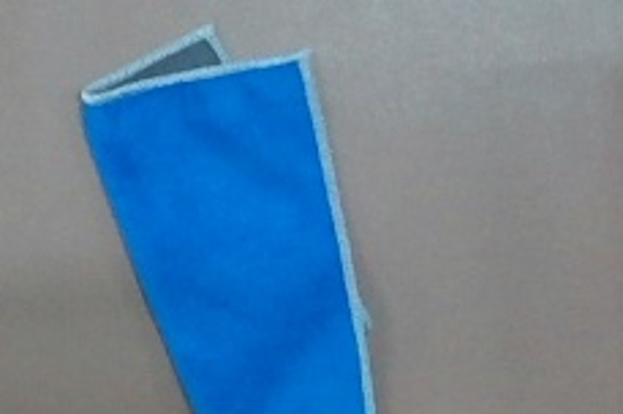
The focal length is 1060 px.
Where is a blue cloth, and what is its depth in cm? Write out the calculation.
Location: (210, 148)
Opposite edges: (139, 284), (340, 217)
Size in the image = sqrt((340 - 139)**2 + (284 - 217)**2) = 212 px
Real size ~ 12.5 cm
Depth = focal length * real size / size in the image = 1060 * 12.5 / 212 = 62.5 cm
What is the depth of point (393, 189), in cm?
61.8
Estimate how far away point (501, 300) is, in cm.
63.0
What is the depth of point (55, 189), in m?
0.623
